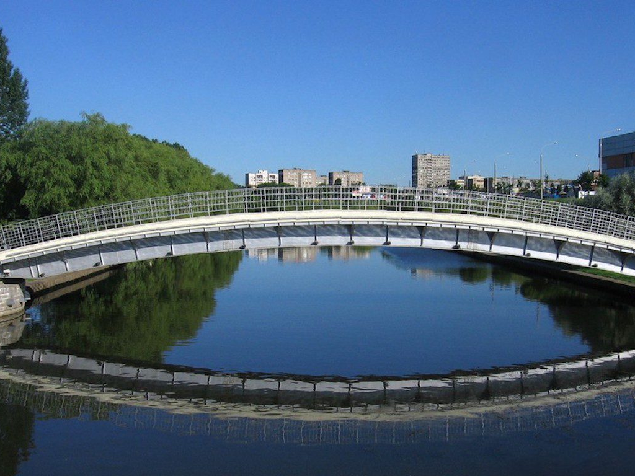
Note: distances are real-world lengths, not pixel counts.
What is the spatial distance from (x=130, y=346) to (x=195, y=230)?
195 inches

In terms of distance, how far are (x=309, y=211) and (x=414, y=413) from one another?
11.8 metres

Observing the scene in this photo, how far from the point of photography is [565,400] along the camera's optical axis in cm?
1867

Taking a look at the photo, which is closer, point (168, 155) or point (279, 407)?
point (279, 407)

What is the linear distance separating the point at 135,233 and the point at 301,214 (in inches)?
257

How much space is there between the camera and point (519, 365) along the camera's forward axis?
2225cm

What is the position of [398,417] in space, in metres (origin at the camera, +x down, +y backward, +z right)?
(4.44, -17.26, 2.01)

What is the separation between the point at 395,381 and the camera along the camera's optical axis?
20.2 metres

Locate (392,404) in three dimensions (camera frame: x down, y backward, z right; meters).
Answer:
(4.38, -18.33, 1.98)

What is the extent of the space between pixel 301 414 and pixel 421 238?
478 inches

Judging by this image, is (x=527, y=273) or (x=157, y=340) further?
(x=527, y=273)

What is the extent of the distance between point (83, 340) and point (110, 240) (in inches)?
159

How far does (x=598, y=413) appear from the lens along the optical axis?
17390 mm

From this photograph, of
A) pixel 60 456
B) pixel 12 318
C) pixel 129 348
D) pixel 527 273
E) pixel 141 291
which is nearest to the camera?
pixel 60 456

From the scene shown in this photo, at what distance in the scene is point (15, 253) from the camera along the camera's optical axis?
1126 inches

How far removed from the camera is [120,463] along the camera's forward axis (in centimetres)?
1416

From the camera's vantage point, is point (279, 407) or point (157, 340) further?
point (157, 340)

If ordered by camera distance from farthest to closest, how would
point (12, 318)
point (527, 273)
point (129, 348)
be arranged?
point (527, 273) → point (12, 318) → point (129, 348)

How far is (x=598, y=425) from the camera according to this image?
16385 millimetres

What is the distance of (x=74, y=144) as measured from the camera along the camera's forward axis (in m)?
41.9

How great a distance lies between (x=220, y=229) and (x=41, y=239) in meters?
8.57

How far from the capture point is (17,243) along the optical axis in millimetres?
32123

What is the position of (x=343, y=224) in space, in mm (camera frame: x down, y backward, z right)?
(-521, -27310, 1034)
